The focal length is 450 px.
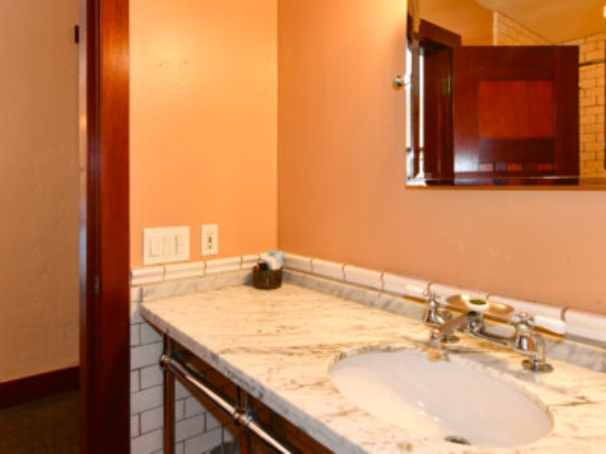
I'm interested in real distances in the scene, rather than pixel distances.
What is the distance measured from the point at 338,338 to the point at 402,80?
722 mm

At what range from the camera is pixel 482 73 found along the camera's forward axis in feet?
3.71

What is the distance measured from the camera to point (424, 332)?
112cm

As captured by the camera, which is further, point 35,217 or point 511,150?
point 35,217

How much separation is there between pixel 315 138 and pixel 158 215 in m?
0.59

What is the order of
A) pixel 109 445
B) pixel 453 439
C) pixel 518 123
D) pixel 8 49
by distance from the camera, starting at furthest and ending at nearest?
1. pixel 8 49
2. pixel 109 445
3. pixel 518 123
4. pixel 453 439

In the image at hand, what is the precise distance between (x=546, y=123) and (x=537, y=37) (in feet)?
0.63

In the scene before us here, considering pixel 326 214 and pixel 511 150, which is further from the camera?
pixel 326 214

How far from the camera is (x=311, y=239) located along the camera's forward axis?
62.3 inches

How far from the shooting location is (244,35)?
5.20 ft

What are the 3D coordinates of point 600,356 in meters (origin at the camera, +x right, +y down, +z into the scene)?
(0.58, 0.25, 0.92)

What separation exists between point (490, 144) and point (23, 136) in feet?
7.34

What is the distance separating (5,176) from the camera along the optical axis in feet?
7.20

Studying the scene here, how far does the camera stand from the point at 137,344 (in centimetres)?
133

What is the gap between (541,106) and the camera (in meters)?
1.04

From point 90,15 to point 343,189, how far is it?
0.92m

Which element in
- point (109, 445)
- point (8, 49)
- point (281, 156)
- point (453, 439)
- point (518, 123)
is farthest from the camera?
point (8, 49)

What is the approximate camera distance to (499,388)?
0.89 metres

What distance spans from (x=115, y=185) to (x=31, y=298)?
1.46 m

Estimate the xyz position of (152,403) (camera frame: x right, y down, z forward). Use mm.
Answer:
(-472, 550, 1357)

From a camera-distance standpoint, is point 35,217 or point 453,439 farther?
point 35,217

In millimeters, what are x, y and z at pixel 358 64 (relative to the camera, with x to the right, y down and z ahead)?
(167, -506, 1406)

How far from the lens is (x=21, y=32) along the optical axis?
86.3 inches
